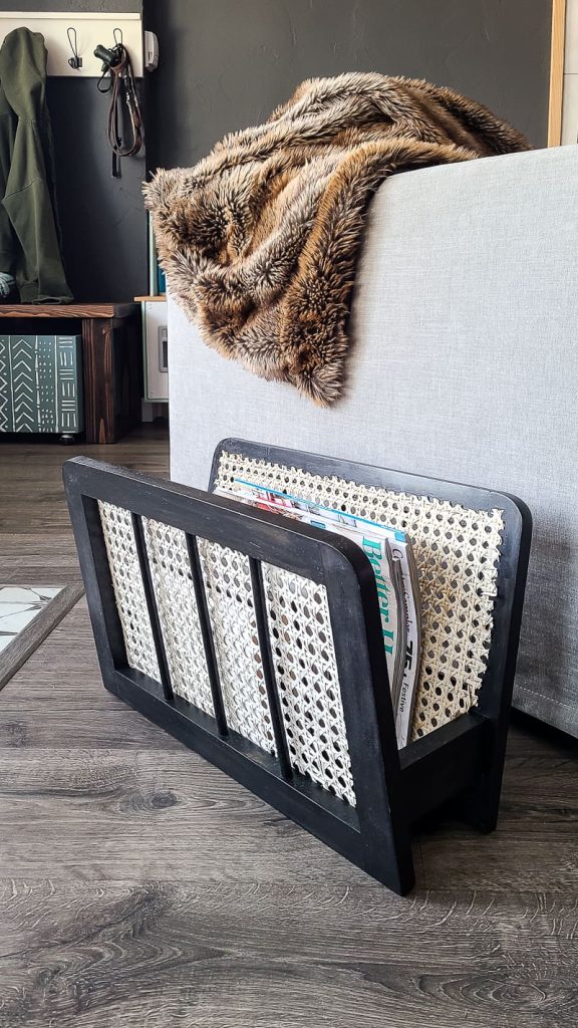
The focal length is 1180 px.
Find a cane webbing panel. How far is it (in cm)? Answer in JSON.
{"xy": [236, 644], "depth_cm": 118.5}
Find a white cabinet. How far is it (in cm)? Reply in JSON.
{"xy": [156, 349], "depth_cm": 348.1}
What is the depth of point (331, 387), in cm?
144.1
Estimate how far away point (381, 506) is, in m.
1.279
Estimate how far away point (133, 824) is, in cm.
116.3
